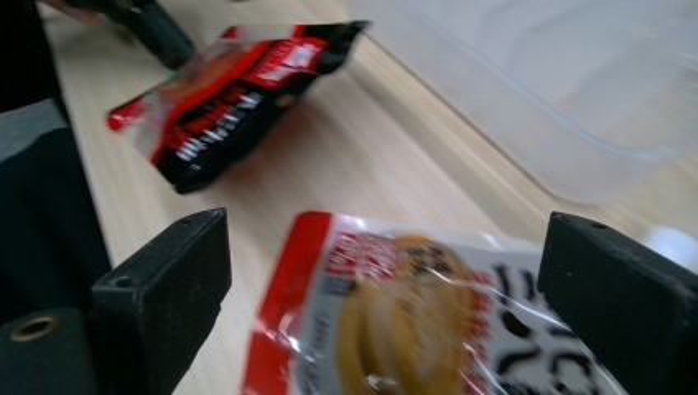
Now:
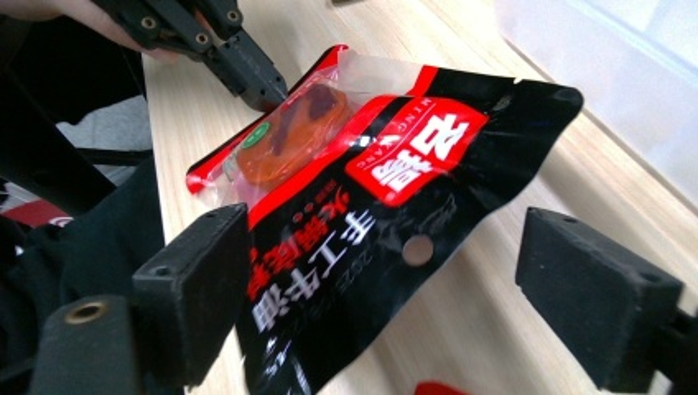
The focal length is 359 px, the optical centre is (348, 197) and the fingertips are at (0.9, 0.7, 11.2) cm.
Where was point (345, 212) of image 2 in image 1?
[243, 97]
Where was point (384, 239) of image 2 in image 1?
[269, 102]
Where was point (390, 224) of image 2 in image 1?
[273, 96]
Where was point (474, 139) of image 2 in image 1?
[322, 53]
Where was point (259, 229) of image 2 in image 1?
[180, 118]
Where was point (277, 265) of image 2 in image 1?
[193, 129]
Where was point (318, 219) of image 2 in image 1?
[222, 104]
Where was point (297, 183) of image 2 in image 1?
[208, 91]
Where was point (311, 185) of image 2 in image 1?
[218, 90]
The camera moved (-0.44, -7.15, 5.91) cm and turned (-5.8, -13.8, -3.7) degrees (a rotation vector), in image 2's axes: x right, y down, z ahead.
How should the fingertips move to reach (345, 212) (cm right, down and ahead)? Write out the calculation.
In image 1: (243, 97)
Lens distortion: small
Without the rotation = (243, 97) rotated by (5.8, 13.8, 3.7) degrees = (338, 57)
Disparity in y = 57 − 212 = -155 px
Pixels from centre = 57 − 197 = -140 px
Depth = (focal length × move down − pixels from centre × move ahead) / disparity = (359 × (-7.15) − (-140) × 5.91) / (-155) = (-2566.85 − (-827.4)) / (-155) = -1739.45 / (-155) = 11.2 cm
Right of the camera = (x − centre x) × depth / focal length = (345 − 348) × 11.2 / 359 = -0.1 cm
Down from the camera = (y − centre y) × depth / focal length = (212 − 197) × 11.2 / 359 = 0.5 cm
From the fingertips = (right, down, depth) − fingertips = (-0.1, 0.5, 11.2) − (0.9, 0.7, 11.2) = (-1.0, -0.2, 0.0) cm
Between the fingers? yes
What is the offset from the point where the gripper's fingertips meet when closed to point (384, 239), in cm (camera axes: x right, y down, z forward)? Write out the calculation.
In image 1: (269, 102)
Lens distortion: small
Without the rotation = (269, 102) rotated by (5.8, 13.8, 3.7) degrees = (363, 62)
Disparity in y = 62 − 239 = -177 px
Pixels from centre = 62 − 197 = -135 px
Depth = (focal length × move down − pixels from centre × move ahead) / disparity = (359 × (-7.15) − (-135) × 5.91) / (-177) = (-2566.85 − (-797.85)) / (-177) = -1769 / (-177) = 10.0 cm
Right of the camera = (x − centre x) × depth / focal length = (384 − 348) × 10.0 / 359 = 1.0 cm
Down from the camera = (y − centre y) × depth / focal length = (239 − 197) × 10.0 / 359 = 1.2 cm
From the fingertips = (right, down, depth) − fingertips = (1.0, 1.2, 10.0) − (0.9, 0.7, 11.2) = (0.1, 0.5, -1.2) cm
Between the fingers? yes
